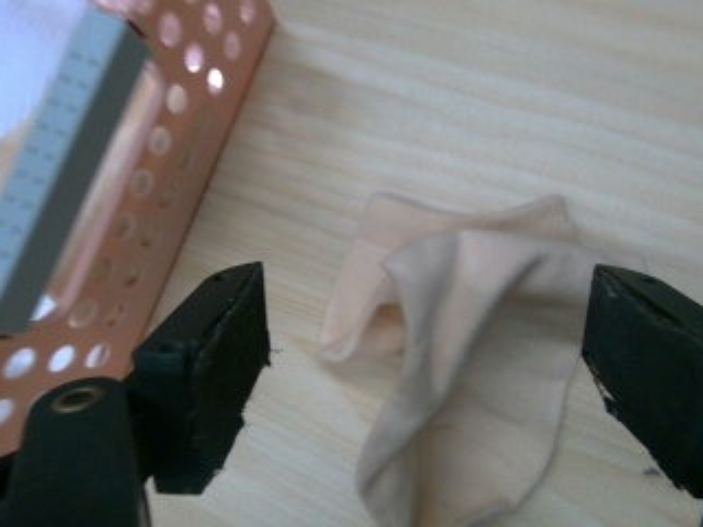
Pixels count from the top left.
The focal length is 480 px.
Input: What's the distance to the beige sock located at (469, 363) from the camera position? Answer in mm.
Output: approx. 162 mm
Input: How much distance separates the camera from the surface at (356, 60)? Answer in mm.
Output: approx. 193 mm
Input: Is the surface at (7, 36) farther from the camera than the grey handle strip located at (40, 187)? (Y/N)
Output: Y
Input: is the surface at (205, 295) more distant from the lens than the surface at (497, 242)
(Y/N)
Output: N
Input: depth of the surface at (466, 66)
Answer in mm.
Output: approx. 183 mm
